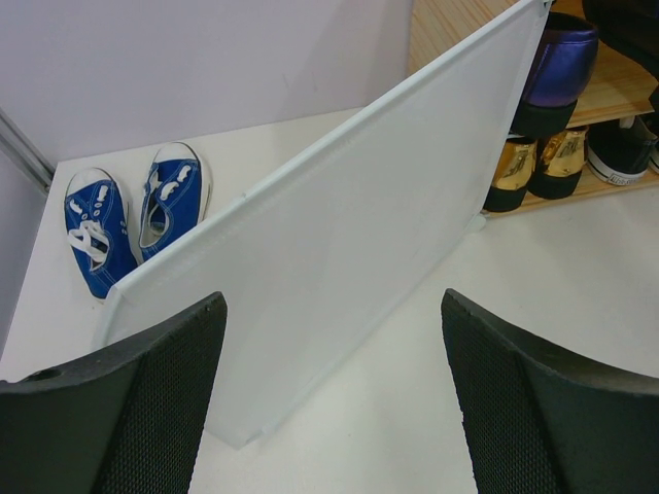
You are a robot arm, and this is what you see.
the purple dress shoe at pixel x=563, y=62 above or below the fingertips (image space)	above
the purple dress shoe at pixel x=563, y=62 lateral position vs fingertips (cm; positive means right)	22.1
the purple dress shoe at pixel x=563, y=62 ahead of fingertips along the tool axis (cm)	30.0
